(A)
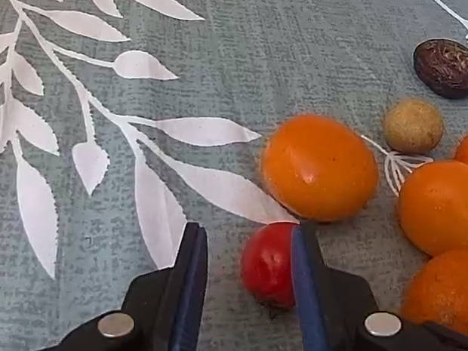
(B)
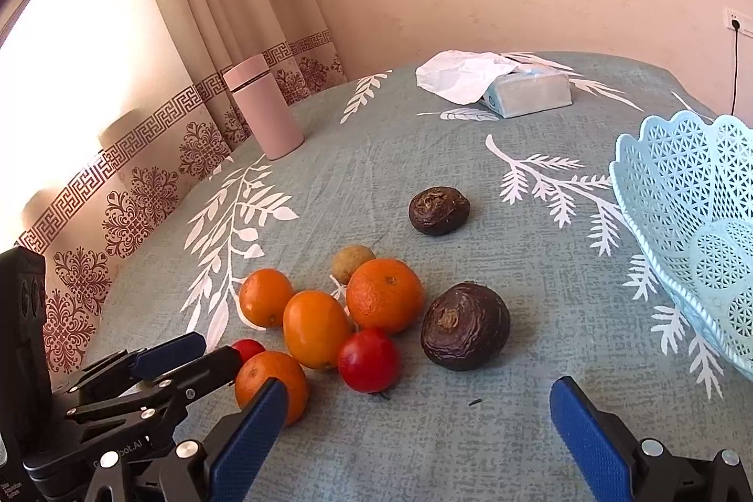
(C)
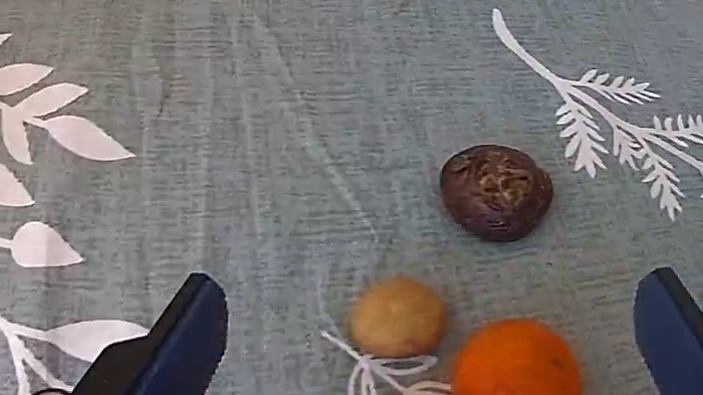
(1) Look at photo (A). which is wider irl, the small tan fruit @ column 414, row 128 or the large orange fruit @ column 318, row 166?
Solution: The large orange fruit.
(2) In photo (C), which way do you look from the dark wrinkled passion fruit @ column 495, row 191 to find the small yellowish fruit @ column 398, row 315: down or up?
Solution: Down.
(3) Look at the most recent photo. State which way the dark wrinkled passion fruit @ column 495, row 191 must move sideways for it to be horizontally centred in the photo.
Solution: Left.
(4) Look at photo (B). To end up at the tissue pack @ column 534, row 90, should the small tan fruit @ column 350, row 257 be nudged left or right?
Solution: Right.
